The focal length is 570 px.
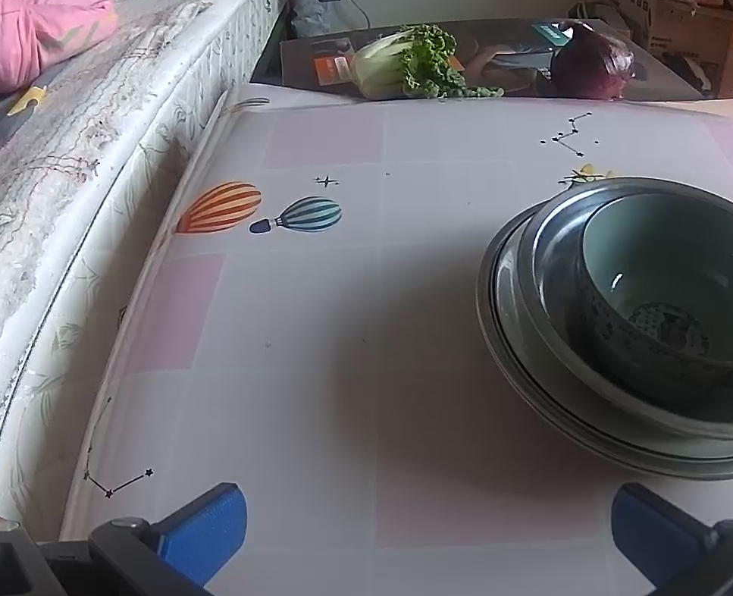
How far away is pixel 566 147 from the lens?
43.6 cm

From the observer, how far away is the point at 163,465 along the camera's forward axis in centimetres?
26.1

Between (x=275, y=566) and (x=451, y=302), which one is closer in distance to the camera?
(x=275, y=566)

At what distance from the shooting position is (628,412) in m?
0.205

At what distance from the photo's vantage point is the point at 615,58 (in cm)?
55.2

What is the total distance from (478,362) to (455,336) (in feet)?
0.071

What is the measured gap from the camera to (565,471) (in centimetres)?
23.8

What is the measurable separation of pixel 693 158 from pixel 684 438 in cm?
32.5

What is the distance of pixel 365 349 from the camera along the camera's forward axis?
0.301 m

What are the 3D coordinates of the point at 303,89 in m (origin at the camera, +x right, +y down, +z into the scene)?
(-0.083, -0.263, 0.674)

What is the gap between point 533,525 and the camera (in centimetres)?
22.2

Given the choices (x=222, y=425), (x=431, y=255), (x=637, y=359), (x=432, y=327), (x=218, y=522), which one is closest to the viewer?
(x=218, y=522)

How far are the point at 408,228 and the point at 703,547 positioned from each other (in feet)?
1.009

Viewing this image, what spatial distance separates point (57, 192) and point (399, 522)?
1.149 ft

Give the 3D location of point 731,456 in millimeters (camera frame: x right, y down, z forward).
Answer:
(153, 64, 195)

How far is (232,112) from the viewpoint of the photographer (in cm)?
55.0

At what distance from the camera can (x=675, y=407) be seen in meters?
0.213

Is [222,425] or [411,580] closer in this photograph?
[411,580]

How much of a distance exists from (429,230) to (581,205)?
114mm

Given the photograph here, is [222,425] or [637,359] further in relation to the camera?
[222,425]

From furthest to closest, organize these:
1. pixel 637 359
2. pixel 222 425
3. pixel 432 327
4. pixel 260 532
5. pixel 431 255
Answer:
pixel 431 255 > pixel 432 327 > pixel 222 425 > pixel 260 532 > pixel 637 359

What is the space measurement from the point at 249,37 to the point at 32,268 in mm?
905

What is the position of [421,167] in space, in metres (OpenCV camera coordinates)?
(0.041, -0.100, 0.424)
